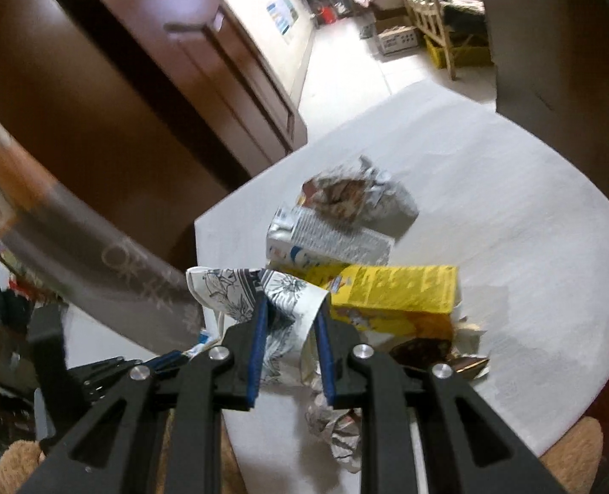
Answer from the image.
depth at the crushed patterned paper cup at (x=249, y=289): 4.9 in
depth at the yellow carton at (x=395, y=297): 6.7 in
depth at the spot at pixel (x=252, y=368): 3.1 in
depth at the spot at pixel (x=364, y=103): 50.0 in
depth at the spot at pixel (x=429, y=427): 2.3 in
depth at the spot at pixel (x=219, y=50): 23.9 in
